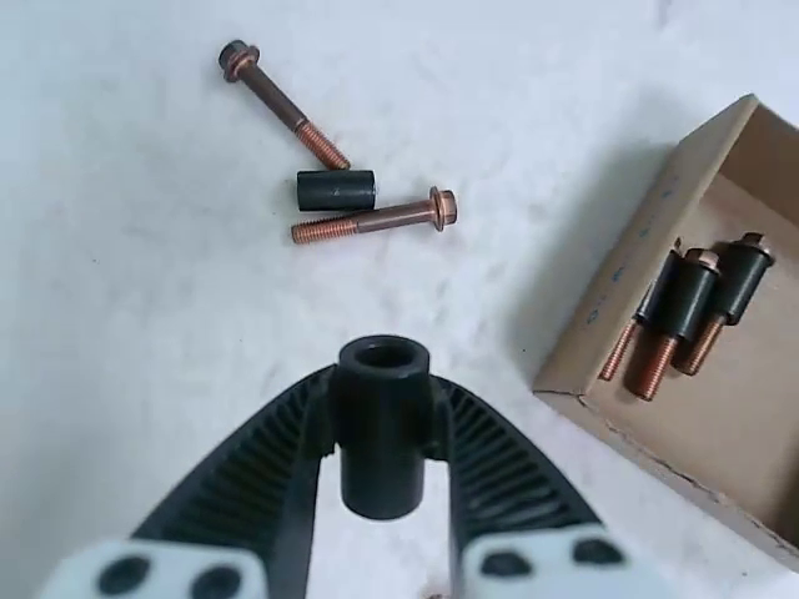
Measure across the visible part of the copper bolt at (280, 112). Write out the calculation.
Actual span ≈ 6.4 cm
Endpoints: (226, 45), (319, 160)
Span in pixels = √((319 − 226)² + (160 − 45)²) = 148 px
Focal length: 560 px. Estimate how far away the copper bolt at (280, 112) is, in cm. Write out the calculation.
Distance = focal length × actual span / span in pixels = 560 × 6.4 / 148 = 24.2 cm
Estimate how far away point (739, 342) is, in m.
0.269
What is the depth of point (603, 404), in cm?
25.7
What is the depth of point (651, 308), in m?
0.255
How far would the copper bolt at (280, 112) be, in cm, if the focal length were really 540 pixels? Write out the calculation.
Distance = focal length × actual span / span in pixels = 540 × 6.4 / 148 = 23.4 cm
